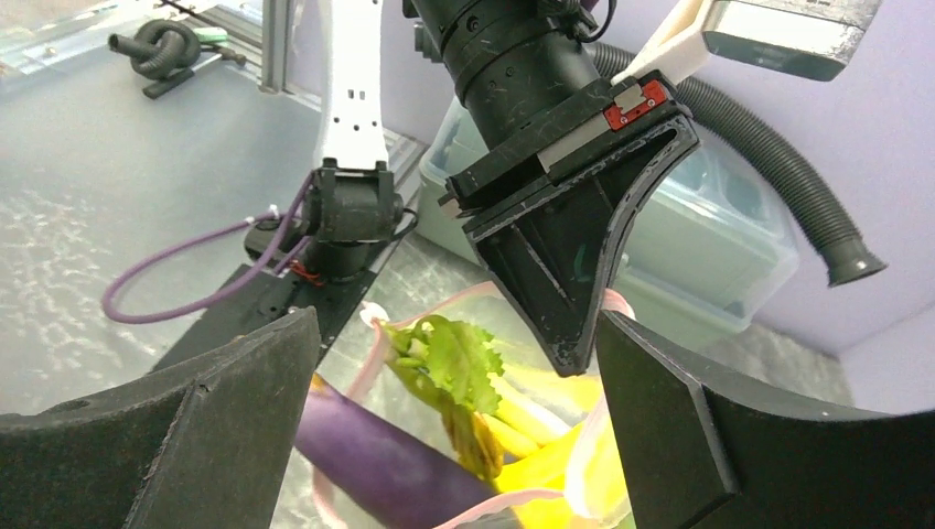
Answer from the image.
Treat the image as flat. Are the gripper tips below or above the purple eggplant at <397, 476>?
Above.
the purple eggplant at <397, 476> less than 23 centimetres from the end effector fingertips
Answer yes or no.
Yes.
